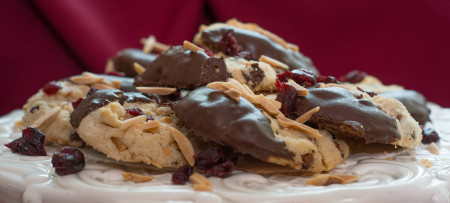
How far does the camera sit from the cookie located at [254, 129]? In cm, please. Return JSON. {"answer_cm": 23.2}
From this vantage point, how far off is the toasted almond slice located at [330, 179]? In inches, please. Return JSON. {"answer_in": 9.2}
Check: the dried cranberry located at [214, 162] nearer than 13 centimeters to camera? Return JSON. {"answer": false}
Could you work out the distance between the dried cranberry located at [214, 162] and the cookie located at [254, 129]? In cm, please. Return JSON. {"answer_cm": 1.8}
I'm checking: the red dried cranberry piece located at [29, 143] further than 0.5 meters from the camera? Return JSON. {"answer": false}
